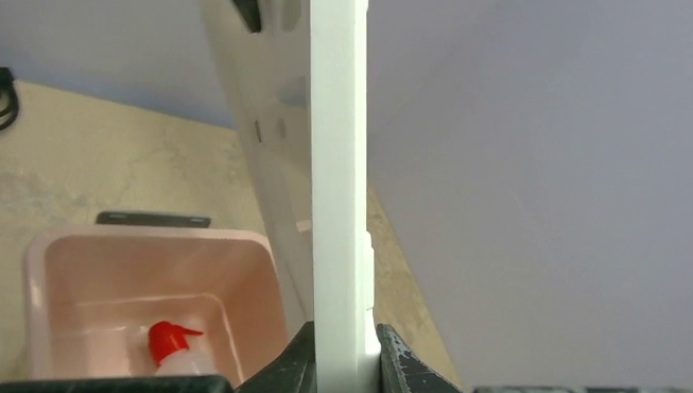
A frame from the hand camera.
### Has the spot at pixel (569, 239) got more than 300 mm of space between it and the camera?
yep

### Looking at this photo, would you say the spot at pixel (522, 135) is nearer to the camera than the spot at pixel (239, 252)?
nope

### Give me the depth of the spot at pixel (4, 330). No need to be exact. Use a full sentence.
The camera sees the spot at pixel (4, 330) at a depth of 412 mm.

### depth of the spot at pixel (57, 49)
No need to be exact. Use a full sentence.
The spot at pixel (57, 49) appears at a camera distance of 592 mm.

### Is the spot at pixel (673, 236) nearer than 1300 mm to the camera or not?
yep

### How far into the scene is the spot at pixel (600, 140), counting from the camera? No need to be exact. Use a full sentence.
The depth of the spot at pixel (600, 140) is 617 mm.

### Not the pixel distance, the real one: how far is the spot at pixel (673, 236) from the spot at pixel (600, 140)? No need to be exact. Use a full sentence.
In the real scene, the spot at pixel (673, 236) and the spot at pixel (600, 140) are separated by 155 mm, point to point.

